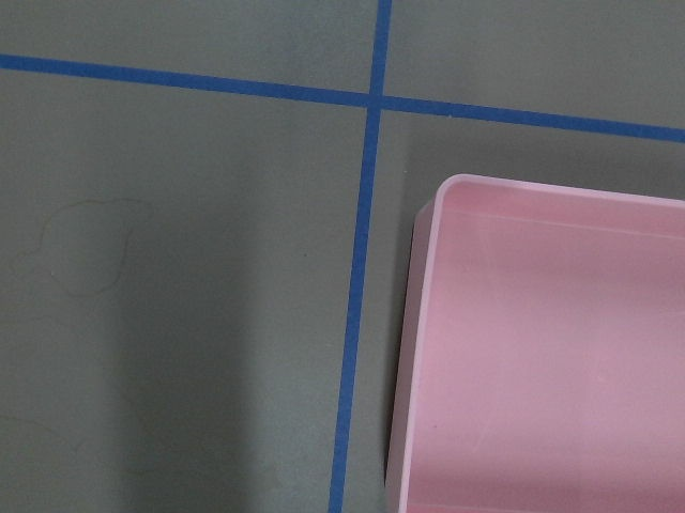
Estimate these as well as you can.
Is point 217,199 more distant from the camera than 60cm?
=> No.
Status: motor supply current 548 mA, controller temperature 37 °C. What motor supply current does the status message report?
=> 548 mA
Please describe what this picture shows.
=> The picture shows part of an empty pink container resting on a grey surface marked with two crossing blue lines.
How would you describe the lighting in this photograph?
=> The lighting is rather dim and soft, with a faint shadow on the surface.
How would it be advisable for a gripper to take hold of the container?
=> It should grip one of the upright walls at the rim, with one finger inside and one outside.
